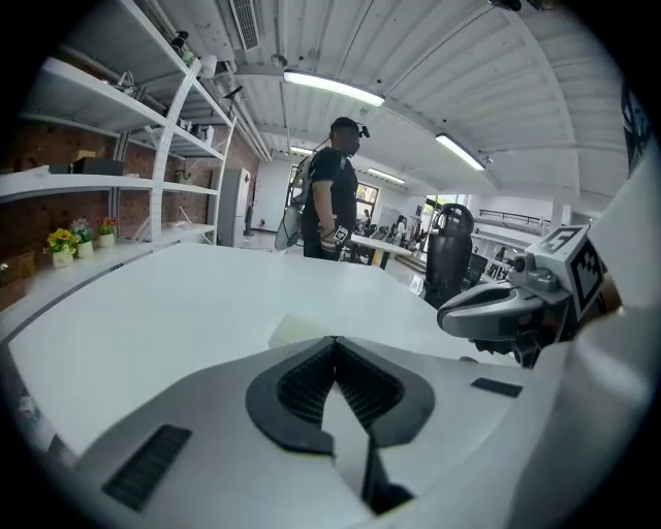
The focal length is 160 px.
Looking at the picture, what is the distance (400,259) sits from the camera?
5356 millimetres

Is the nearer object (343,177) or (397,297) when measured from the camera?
(397,297)

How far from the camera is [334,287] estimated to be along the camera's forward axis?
0.391 meters

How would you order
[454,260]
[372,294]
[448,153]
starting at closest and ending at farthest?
1. [372,294]
2. [454,260]
3. [448,153]

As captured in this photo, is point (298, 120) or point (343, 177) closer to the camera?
point (343, 177)

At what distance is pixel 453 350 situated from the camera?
0.712ft

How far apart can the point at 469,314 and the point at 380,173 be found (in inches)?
188.68

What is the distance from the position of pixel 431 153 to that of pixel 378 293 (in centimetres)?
387.6

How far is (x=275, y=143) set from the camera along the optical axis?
146.27 inches

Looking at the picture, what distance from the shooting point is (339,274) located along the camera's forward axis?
488mm

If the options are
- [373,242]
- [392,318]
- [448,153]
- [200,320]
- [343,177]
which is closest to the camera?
[200,320]

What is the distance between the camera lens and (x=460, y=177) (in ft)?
9.984

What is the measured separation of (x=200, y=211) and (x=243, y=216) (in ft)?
2.634

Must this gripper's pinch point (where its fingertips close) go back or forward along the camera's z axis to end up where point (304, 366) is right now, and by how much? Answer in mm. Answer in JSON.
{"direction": "back", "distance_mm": 32}

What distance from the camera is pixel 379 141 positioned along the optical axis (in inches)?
110.46

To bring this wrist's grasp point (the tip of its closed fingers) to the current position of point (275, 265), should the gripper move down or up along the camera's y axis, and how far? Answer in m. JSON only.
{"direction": "up", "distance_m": 0.046}

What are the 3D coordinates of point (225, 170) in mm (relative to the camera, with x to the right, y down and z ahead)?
(-1775, -1543, 2103)

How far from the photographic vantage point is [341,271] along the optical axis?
0.521 metres

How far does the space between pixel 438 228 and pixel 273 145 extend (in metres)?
5.139

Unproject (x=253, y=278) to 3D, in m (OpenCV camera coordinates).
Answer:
(-0.180, 0.038, 0.339)

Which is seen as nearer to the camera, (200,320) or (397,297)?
(200,320)

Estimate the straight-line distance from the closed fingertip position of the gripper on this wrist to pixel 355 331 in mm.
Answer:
152

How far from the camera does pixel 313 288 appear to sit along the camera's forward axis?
1.186ft

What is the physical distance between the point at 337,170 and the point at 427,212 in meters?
5.612

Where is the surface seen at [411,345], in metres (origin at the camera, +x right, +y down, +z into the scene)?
(0.135, 0.140, 0.226)

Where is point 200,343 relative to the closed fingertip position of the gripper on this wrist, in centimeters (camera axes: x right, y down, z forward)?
(-16.8, 4.6, 3.5)

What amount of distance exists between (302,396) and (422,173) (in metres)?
5.155
